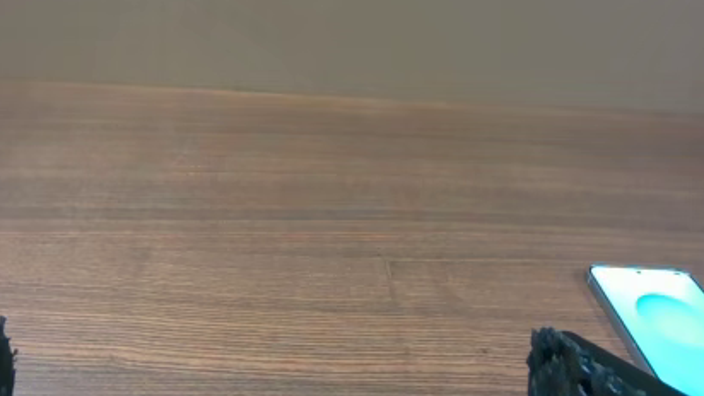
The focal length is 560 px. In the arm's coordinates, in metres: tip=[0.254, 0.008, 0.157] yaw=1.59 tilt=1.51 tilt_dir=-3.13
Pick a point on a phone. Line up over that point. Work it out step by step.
Phone: at (701, 362)
Where the gripper would land: below the image
Gap right in the image ≈ 0.248 m
Gap up in the image ≈ 0.149 m
Image right, in the arm's axes = (cos(yaw), sin(yaw)) = (cos(1.59), sin(1.59)) = (-0.019, 1.000)
Image up, in the arm's axes = (-sin(yaw), cos(yaw)) = (-1.000, -0.019)
Move = gap right × image right + gap up × image up = 0.248 × (-0.019, 1.000) + 0.149 × (-1.000, -0.019) = (-0.154, 0.245) m
New position = tip + move = (0.254, 0.008) + (-0.154, 0.245) = (0.100, 0.253) m
Distance to move = √((-0.154)² + 0.245²) = 0.289 m
Already lined up (within 0.02 m)? 0.289 ≥ 0.02, so no
